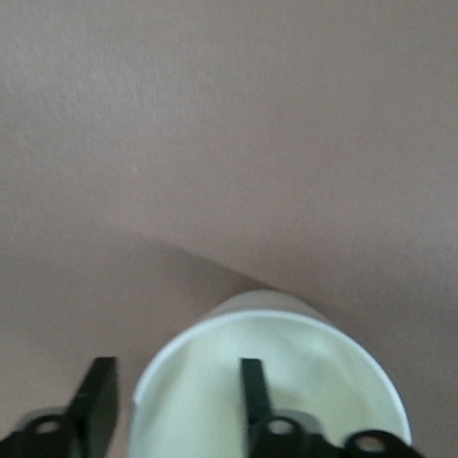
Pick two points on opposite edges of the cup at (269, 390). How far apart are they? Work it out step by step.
True size ≈ 6.9 cm
Opposite edges: (128, 448), (366, 351)
Apparent size = sqrt((366 - 128)^2 + (448 - 351)^2) = 257 px
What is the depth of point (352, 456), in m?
0.107
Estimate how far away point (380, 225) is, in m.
0.211
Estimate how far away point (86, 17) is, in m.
0.216
